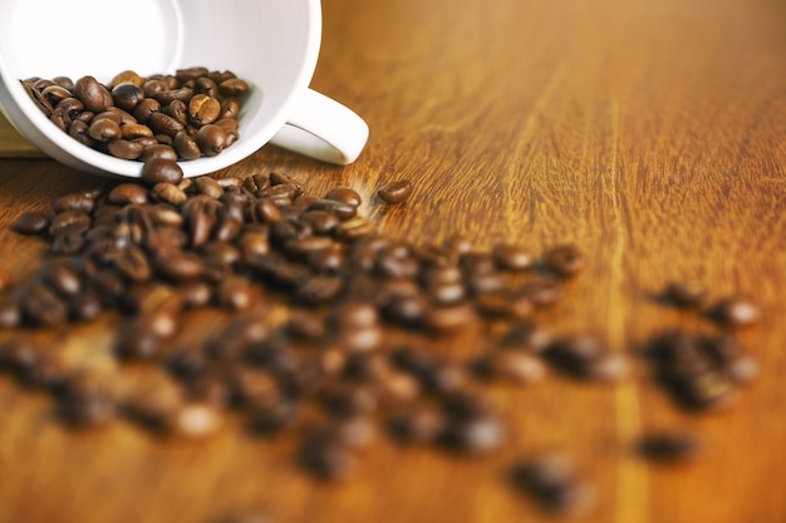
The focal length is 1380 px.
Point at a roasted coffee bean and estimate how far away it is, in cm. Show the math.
Location: (553, 484)
Edges: (512, 465), (593, 503)
Size in the image = √((593 - 512)² + (503 - 465)²) = 89 px
True size ≈ 1.5 cm
Depth = focal length × true size / size in the image = 1380 × 1.5 / 89 = 23.3 cm
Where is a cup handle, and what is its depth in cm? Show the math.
Location: (323, 129)
Edges: (286, 121), (367, 139)
Size in the image = √((367 - 286)² + (139 - 121)²) = 83 px
True size ≈ 2.1 cm
Depth = focal length × true size / size in the image = 1380 × 2.1 / 83 = 34.9 cm
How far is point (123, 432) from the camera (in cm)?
25.3
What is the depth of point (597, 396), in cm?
25.8
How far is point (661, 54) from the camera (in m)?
0.452
